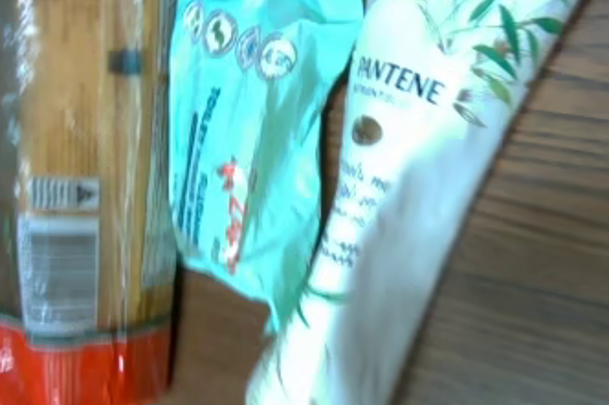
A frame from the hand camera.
[request] Taking error as where the robot ended minus where it should be, in image x increasing rightward: if it should be at the green packet at x=265, y=32 but ended at the barcode at x=57, y=239, is the error positive or negative? Answer in JSON.
[reply] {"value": "negative"}
[request] To put a marker next to the green packet at x=265, y=32 on the side nearest the barcode at x=57, y=239, should it go on the right or left of the green packet at x=265, y=32 in the photo? Answer in JSON.
[reply] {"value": "left"}
